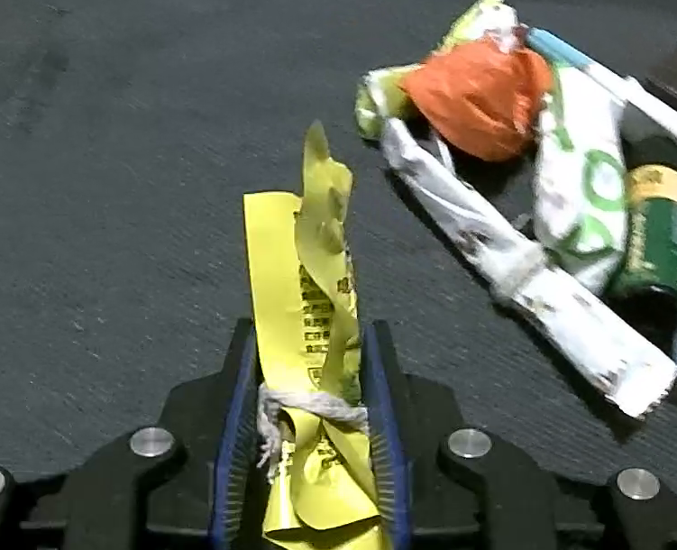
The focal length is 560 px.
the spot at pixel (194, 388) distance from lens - 96mm
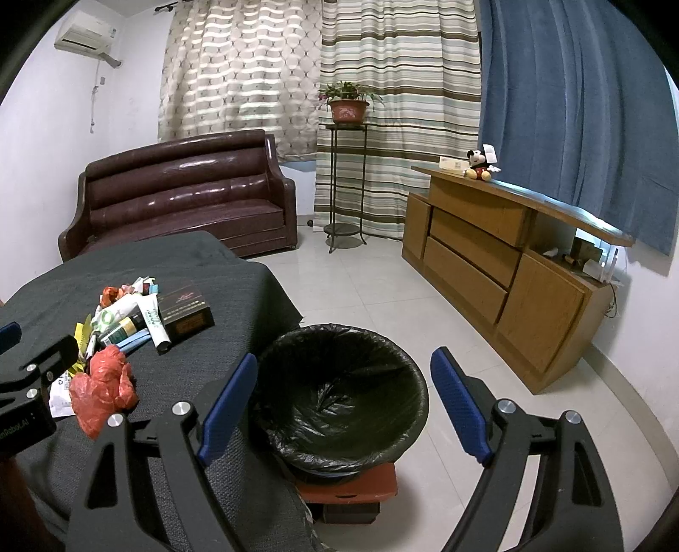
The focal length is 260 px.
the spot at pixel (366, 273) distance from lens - 1633mm
